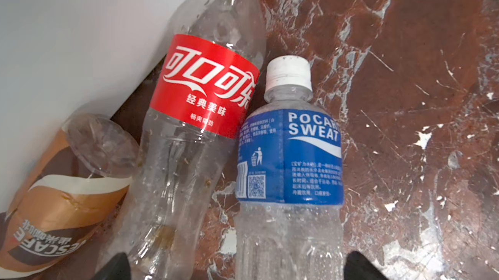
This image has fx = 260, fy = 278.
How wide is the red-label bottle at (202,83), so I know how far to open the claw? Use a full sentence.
The physical width of the red-label bottle at (202,83) comes out to 57mm.

